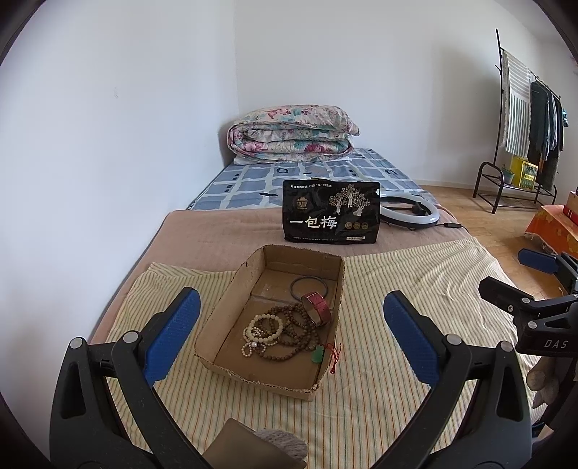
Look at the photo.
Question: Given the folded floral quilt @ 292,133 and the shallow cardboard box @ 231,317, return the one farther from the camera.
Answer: folded floral quilt

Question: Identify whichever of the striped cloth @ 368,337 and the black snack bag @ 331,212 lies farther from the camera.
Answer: black snack bag

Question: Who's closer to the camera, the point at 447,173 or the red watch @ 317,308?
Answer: red watch @ 317,308

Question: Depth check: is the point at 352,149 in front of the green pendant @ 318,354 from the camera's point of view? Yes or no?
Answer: No.

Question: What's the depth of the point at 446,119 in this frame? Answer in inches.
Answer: 56.3

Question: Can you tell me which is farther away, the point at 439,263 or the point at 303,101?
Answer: point at 303,101

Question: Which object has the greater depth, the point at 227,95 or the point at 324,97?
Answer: point at 324,97

